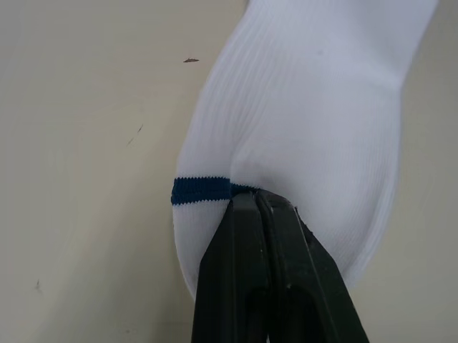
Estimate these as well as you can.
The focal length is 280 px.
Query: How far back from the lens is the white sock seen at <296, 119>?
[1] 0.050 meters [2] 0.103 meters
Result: 2
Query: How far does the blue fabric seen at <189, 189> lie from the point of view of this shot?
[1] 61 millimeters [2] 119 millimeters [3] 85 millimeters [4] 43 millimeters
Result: 3
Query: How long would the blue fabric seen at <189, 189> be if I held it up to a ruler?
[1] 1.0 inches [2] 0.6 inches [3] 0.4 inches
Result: 1
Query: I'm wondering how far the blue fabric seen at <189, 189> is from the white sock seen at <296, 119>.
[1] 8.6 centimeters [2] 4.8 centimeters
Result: 2
